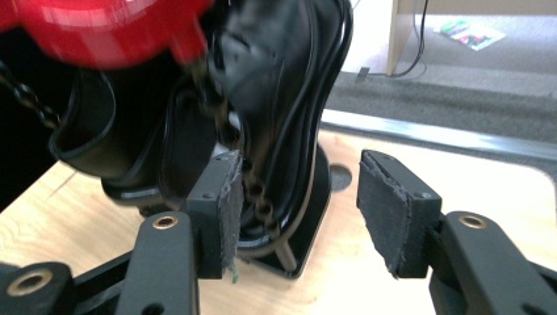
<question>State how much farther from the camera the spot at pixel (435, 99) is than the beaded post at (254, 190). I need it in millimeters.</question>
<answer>1303 mm.</answer>
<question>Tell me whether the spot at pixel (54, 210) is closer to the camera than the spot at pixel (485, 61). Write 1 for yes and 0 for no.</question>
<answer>1</answer>
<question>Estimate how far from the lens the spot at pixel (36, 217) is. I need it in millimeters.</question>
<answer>497 mm.</answer>
